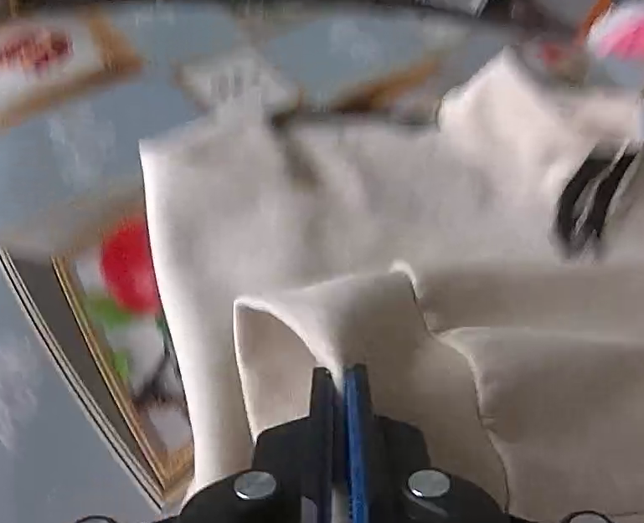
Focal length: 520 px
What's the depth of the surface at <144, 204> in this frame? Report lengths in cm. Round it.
Roughly 24 centimetres.

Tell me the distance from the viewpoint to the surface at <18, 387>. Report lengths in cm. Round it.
Looks like 17 centimetres.

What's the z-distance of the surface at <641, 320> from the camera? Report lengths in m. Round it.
Depth: 0.25 metres.

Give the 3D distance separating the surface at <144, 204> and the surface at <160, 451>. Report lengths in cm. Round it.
They're about 12 centimetres apart.

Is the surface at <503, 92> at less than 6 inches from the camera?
No.

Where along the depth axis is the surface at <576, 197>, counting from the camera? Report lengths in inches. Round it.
It's roughly 11 inches from the lens.

